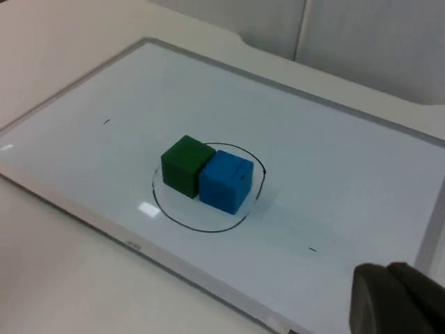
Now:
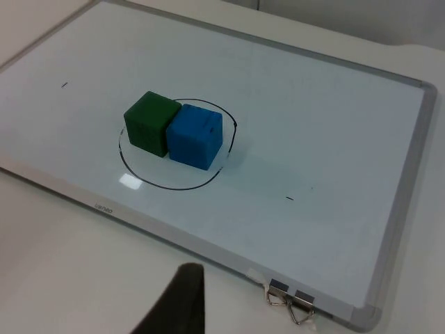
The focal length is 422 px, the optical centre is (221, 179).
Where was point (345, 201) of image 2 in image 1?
[367, 258]
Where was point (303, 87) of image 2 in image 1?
[332, 140]
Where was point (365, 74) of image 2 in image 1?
[393, 131]
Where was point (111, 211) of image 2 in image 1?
[140, 248]
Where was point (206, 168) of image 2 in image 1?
[234, 213]
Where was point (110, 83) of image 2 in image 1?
[148, 122]
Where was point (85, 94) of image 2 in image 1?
[125, 131]
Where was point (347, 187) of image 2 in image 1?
[370, 244]
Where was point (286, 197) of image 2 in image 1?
[309, 247]
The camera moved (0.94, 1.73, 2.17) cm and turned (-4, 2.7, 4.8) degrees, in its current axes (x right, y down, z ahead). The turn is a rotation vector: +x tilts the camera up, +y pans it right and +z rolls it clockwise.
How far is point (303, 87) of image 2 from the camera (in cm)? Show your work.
Same point in image 1: (332, 140)
Lens distortion: small
With the camera's turn undone = (332, 140) rotated by (4, -2.7, -4.8) degrees = (307, 102)
Parallax in y = 102 − 87 = 15 px
Pixels from centre = 102 − 179 = -77 px
Depth = (focal length × move down − pixels from centre × move ahead) / parallax = (422 × 1.73 − (-77) × 2.17) / 15 = (730.06 − (-167.09)) / 15 = 897.15 / 15 = 59.8 cm
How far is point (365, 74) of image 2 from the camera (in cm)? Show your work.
Same point in image 1: (393, 131)
Lens distortion: small
With the camera's turn undone = (393, 131) rotated by (4, -2.7, -4.8) degrees = (366, 89)
Parallax in y = 89 − 74 = 15 px
Pixels from centre = 89 − 179 = -90 px
Depth = (focal length × move down − pixels from centre × move ahead) / parallax = (422 × 1.73 − (-90) × 2.17) / 15 = (730.06 − (-195.3)) / 15 = 925.36 / 15 = 61.7 cm
